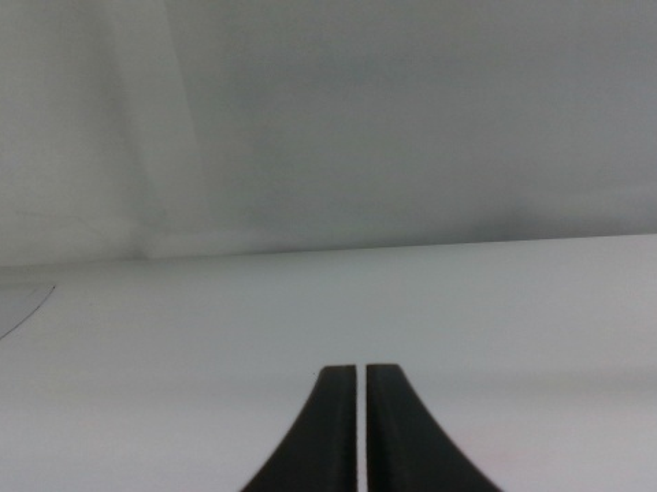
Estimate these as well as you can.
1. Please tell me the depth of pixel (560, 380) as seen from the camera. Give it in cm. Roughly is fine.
40 centimeters
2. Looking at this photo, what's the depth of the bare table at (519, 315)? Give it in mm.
467 millimeters
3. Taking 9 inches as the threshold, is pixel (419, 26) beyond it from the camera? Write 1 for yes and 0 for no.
1
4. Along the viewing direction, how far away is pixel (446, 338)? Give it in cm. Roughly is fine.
45 centimeters
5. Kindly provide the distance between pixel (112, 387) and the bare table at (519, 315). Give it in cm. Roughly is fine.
31 centimeters
